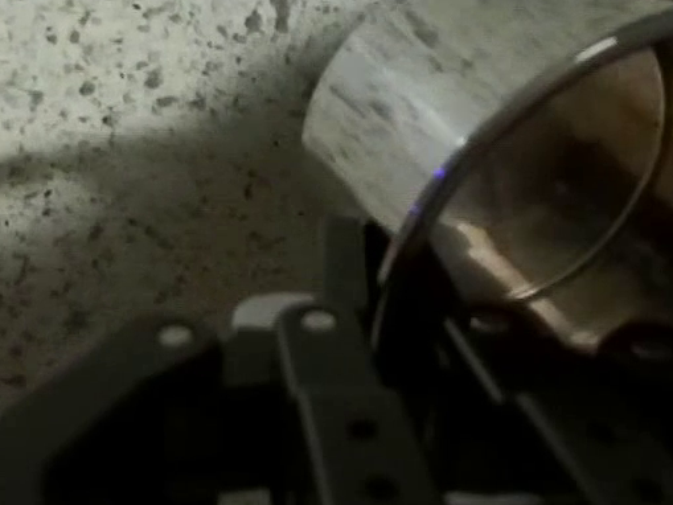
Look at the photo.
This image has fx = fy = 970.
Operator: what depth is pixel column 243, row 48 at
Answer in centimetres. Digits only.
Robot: 28.8
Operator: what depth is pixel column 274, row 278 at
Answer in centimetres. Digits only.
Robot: 33.0
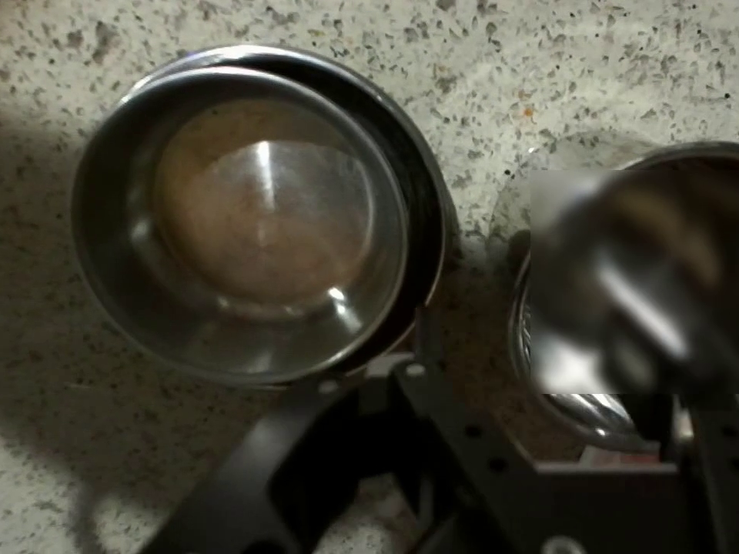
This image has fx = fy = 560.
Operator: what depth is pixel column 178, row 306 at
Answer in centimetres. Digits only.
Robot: 22.8
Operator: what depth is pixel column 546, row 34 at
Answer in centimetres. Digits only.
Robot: 20.7
